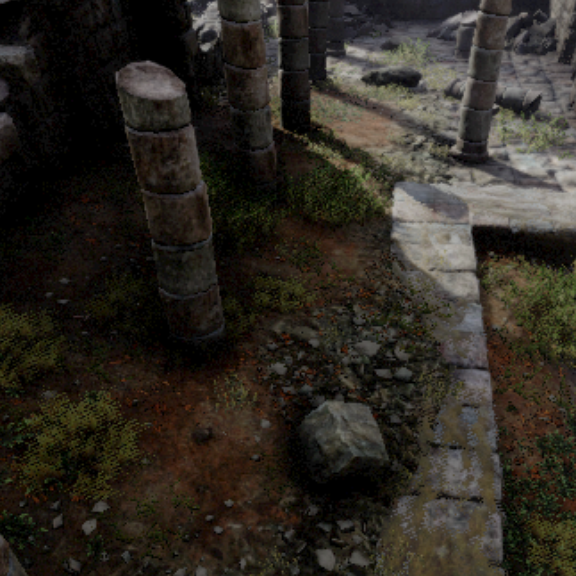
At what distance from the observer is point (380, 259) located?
8.31 meters

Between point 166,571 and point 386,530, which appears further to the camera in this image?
point 386,530

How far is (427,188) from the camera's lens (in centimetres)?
995

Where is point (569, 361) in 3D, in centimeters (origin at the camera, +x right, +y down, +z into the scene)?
(367, 95, 700)

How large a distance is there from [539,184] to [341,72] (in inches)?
299

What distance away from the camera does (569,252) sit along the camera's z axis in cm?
893

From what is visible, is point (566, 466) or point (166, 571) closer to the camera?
point (166, 571)

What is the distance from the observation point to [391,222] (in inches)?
366

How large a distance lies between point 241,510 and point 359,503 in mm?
1055

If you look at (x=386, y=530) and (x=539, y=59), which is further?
(x=539, y=59)

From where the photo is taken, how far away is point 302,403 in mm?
5735

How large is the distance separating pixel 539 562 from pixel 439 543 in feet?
3.25

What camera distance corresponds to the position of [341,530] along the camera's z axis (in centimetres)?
462

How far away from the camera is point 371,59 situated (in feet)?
58.3

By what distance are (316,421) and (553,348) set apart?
3595 millimetres

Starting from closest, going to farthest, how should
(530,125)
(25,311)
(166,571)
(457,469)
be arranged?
(166,571), (457,469), (25,311), (530,125)

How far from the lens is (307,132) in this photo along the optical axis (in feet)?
38.8

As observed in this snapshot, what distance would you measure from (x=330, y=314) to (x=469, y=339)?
1.77 metres

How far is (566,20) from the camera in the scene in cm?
1728

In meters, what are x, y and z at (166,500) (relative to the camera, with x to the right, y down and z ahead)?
(-1.01, 1.80, 4.70)

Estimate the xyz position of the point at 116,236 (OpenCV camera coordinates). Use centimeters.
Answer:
(-205, -56, 750)

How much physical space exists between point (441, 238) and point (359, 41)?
12.6 metres

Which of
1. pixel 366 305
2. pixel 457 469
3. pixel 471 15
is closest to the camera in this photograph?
pixel 457 469
